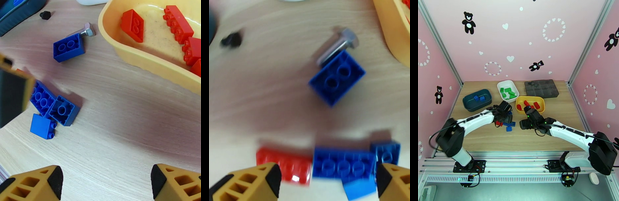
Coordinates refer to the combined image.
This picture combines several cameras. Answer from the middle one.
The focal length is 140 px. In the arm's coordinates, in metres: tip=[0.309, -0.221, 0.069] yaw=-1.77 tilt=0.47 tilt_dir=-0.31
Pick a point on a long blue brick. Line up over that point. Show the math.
Long blue brick: pixel (342, 164)
Where the gripper would land: (326, 151)
Error right in the image ≈ 0.016 m
Error up in the image ≈ -0.015 m
Image right, in the arm's axes = (cos(yaw), sin(yaw)) = (cos(-1.77), sin(-1.77)) = (-0.198, -0.980)
Image up, in the arm's axes = (-sin(yaw), cos(yaw)) = (0.980, -0.198)
Move = error right * image right + error up * image up = 0.016 * (-0.198, -0.980) + (-0.015) * (0.980, -0.198) = (-0.018, -0.013) m
Target = tip + move = (0.309, -0.221) + (-0.018, -0.013) = (0.291, -0.234) m
Distance to move = sqrt((-0.018)^2 + (-0.013)^2) = 0.022 m
Already lined up (within 0.02 m)? 0.022 >= 0.02, so no
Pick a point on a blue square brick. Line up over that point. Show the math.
Blue square brick: pixel (337, 78)
Where the gripper would land: (326, 151)
Error right in the image ≈ 0.009 m
Error up in the image ≈ 0.070 m
Image right, in the arm's axes = (cos(yaw), sin(yaw)) = (cos(-1.77), sin(-1.77)) = (-0.198, -0.980)
Image up, in the arm's axes = (-sin(yaw), cos(yaw)) = (0.980, -0.198)
Move = error right * image right + error up * image up = 0.009 * (-0.198, -0.980) + 0.070 * (0.980, -0.198) = (0.067, -0.023) m
Target = tip + move = (0.309, -0.221) + (0.067, -0.023) = (0.376, -0.244) m
Distance to move = sqrt(0.067^2 + (-0.023)^2) = 0.071 m
Already lined up (within 0.02 m)? 0.071 >= 0.02, so no
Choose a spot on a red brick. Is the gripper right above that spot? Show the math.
Red brick: pixel (285, 164)
Where the gripper would land: (326, 151)
Error right in the image ≈ -0.044 m
Error up in the image ≈ -0.017 m
Image right, in the arm's axes = (cos(yaw), sin(yaw)) = (cos(-1.77), sin(-1.77)) = (-0.198, -0.980)
Image up, in the arm's axes = (-sin(yaw), cos(yaw)) = (0.980, -0.198)
Move = error right * image right + error up * image up = -0.044 * (-0.198, -0.980) + (-0.017) * (0.980, -0.198) = (-0.008, 0.046) m
Target = tip + move = (0.309, -0.221) + (-0.008, 0.046) = (0.301, -0.175) m
Distance to move = sqrt((-0.008)^2 + 0.046^2) = 0.047 m
Lined up (within 0.02 m)? 0.047 >= 0.02, so no
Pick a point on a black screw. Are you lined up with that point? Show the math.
Black screw: pixel (232, 39)
Where the gripper would land: (326, 151)
Error right in the image ≈ -0.117 m
Error up in the image ≈ 0.125 m
Image right, in the arm's axes = (cos(yaw), sin(yaw)) = (cos(-1.77), sin(-1.77)) = (-0.198, -0.980)
Image up, in the arm's axes = (-sin(yaw), cos(yaw)) = (0.980, -0.198)
Move = error right * image right + error up * image up = -0.117 * (-0.198, -0.980) + 0.125 * (0.980, -0.198) = (0.146, 0.090) m
Target = tip + move = (0.309, -0.221) + (0.146, 0.090) = (0.455, -0.131) m
Distance to move = sqrt(0.146^2 + 0.090^2) = 0.172 m
Lined up (within 0.02 m)? 0.172 >= 0.02, so no
